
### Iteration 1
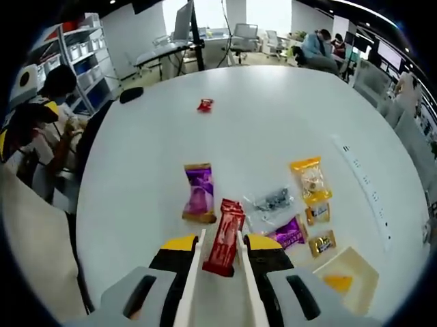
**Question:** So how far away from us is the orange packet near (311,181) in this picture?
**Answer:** ~17.4 centimeters

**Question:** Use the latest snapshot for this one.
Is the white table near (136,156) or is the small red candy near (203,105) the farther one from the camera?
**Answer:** the small red candy


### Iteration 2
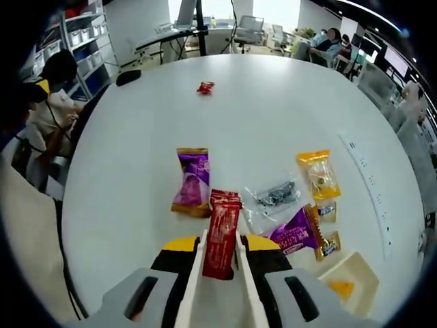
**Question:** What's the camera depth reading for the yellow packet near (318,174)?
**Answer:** ~15.4 centimeters

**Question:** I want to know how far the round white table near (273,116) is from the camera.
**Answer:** ~22.9 centimeters

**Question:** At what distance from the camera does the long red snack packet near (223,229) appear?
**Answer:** ~13.1 centimeters


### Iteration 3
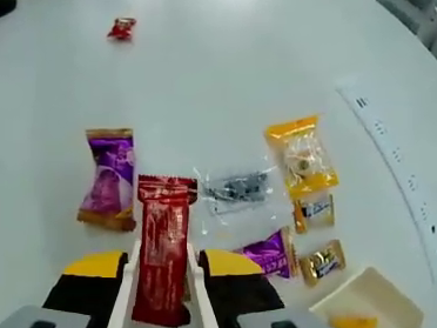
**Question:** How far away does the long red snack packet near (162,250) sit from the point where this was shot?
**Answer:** ~12.9 centimeters


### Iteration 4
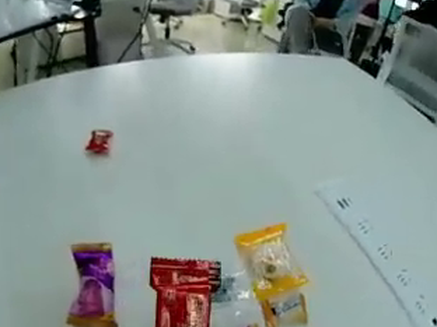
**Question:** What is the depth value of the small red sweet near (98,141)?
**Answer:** ~36.1 centimeters

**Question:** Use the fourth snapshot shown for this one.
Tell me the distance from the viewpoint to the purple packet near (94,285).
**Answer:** ~21.0 centimeters


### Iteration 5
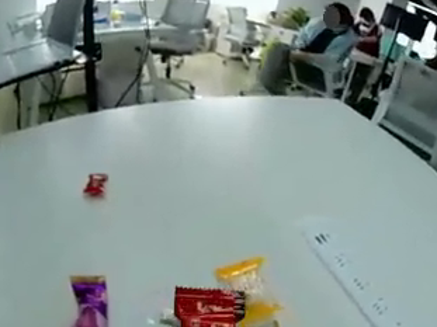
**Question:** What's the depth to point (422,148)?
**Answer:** ~158.1 centimeters

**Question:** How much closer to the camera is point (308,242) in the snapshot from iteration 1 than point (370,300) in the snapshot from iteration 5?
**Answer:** 16.3 centimeters

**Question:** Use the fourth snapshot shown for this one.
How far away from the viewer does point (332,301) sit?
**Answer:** ~25.4 centimeters

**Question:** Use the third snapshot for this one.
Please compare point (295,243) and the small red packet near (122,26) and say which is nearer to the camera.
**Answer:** point (295,243)

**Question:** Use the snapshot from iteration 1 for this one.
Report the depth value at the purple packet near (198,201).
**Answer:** ~17.0 centimeters

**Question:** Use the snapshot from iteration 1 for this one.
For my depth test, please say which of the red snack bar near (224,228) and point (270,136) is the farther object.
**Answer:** point (270,136)

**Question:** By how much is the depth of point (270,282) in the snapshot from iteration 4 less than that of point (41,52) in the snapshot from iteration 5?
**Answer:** 49.3 centimeters

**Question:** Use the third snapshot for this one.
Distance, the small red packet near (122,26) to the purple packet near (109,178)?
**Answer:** ~21.1 centimeters

